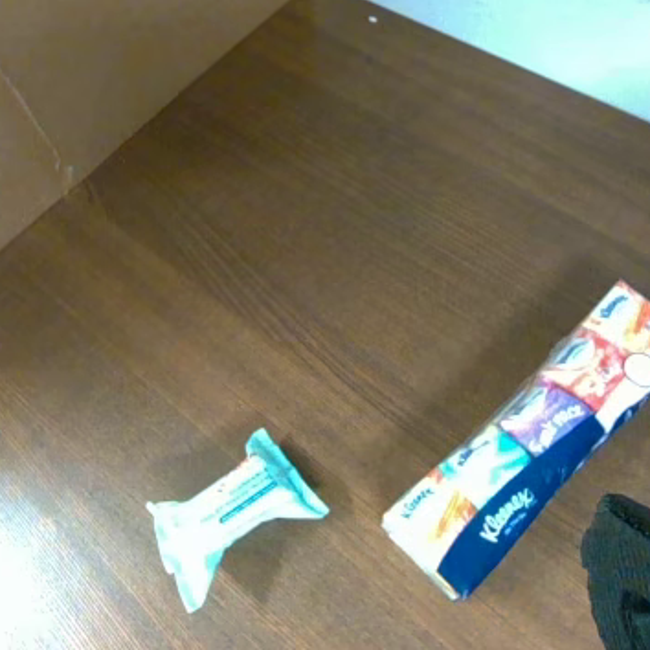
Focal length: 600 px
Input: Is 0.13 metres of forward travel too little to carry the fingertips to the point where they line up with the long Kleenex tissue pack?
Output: Yes
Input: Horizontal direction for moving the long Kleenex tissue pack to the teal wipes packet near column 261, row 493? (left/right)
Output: Left
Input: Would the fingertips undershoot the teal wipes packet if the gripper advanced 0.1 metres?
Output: Yes
